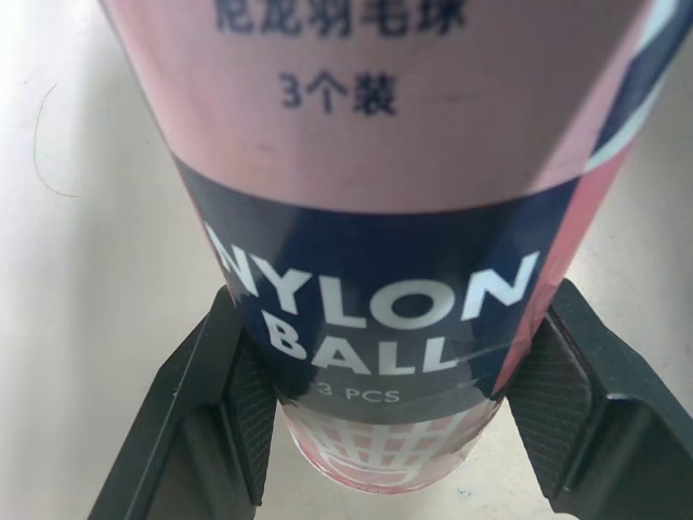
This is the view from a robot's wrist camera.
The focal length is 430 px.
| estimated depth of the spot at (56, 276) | 15.4cm |
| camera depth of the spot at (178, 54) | 4.1cm |
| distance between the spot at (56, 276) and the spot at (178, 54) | 14.7cm |
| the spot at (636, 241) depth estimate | 13.1cm |
